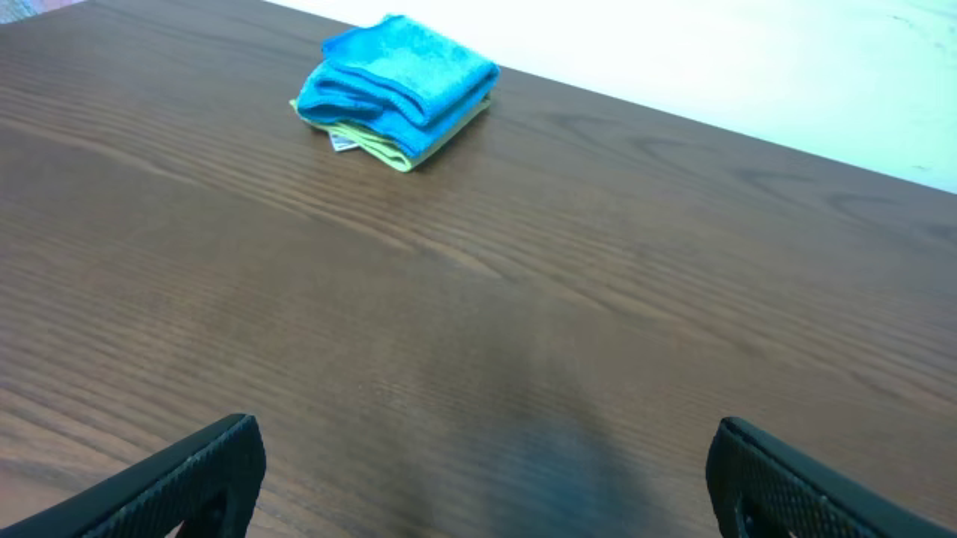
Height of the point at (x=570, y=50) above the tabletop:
1.3 inches.
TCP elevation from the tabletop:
5.4 inches.
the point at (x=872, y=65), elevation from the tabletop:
3.9 inches.
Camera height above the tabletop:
8.9 inches.
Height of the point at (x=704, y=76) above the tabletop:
1.8 inches.
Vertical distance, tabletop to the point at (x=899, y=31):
5.2 inches.
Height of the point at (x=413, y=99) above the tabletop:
2.4 inches.
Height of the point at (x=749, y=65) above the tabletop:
2.7 inches.
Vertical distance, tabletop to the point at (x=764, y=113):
0.9 inches.
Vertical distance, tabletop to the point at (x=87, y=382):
0.0 inches.
